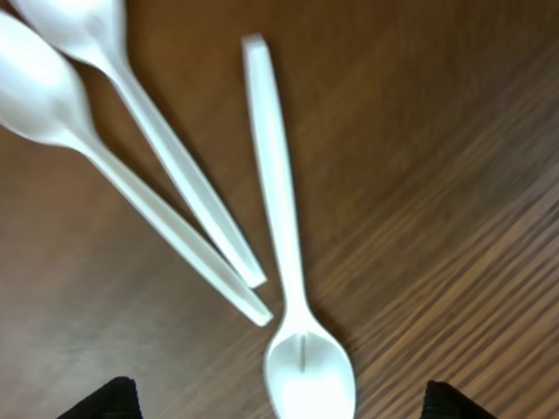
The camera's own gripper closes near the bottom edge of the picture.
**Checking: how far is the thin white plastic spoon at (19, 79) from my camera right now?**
176 mm.

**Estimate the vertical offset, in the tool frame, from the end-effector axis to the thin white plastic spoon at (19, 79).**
57 mm up.

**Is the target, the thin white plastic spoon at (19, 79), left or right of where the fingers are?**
Left.

